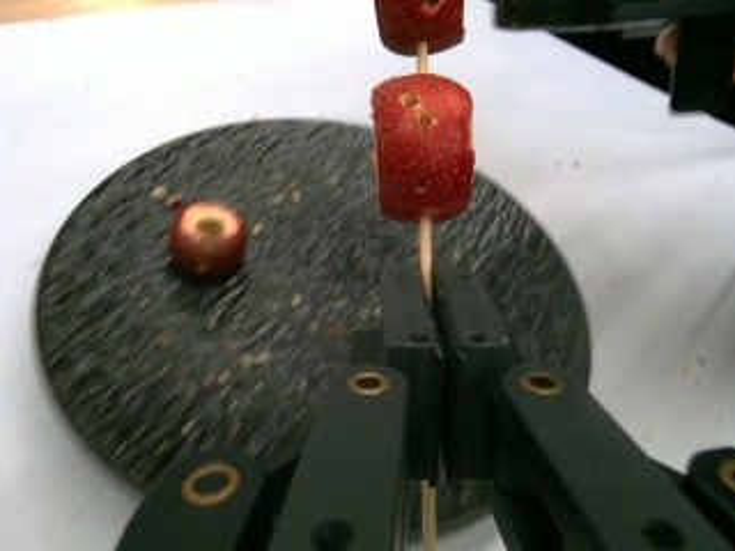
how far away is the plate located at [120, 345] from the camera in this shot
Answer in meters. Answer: Roughly 0.165 meters.
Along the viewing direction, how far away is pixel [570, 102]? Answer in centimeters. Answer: About 39.1 centimeters.
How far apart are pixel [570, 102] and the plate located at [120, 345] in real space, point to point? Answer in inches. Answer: I'd say 14.5 inches.
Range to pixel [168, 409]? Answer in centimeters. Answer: Pixel [168, 409] sits about 15.4 centimeters away.
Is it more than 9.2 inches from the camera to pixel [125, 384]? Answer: no
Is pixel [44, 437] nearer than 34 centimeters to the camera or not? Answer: yes
